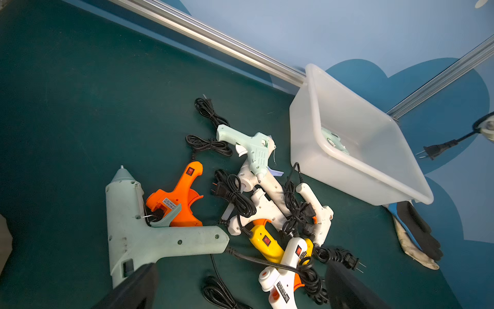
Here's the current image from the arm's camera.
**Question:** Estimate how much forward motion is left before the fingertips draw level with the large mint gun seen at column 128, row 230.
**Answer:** Roughly 8.7 cm

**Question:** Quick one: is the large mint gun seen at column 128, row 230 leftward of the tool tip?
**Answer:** Yes

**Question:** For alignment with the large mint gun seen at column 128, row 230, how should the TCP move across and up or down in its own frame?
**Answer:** 13.7 cm to the left, 7.1 cm down

